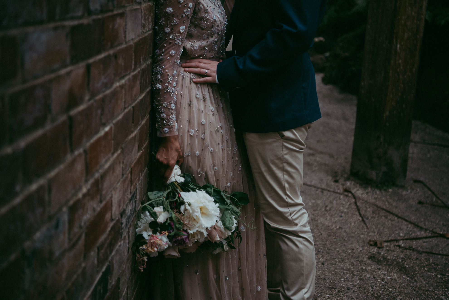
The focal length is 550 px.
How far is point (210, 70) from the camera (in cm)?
188.2
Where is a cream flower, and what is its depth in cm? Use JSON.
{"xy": [199, 211], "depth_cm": 173.1}
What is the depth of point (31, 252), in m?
1.099
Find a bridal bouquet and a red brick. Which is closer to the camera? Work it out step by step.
Bridal bouquet: pixel (188, 219), depth ≈ 172.7 cm
Red brick: pixel (46, 150), depth ≈ 111.5 cm
Comparison: 111.5 < 172.7
Closer to the camera: red brick
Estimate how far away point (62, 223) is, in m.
1.186
